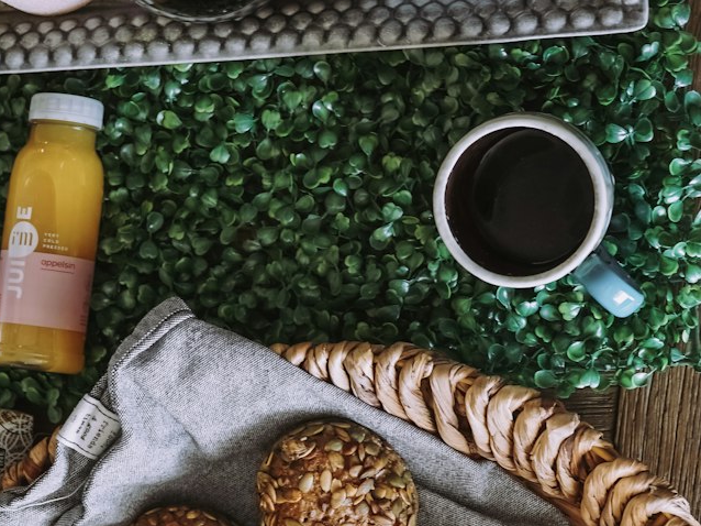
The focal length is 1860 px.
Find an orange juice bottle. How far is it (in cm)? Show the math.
Location: (51, 237)
Endpoints: (34, 368), (66, 94)
Size in pixels = sqrt((66 - 34)^2 + (368 - 94)^2) = 276 px
True size: about 15.9 cm
Distance from the camera = focal length * true size / size in pixels = 1860 * 15.9 / 276 = 107.2 cm
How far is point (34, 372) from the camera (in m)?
1.116
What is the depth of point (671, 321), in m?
1.025
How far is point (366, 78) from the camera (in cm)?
106.0
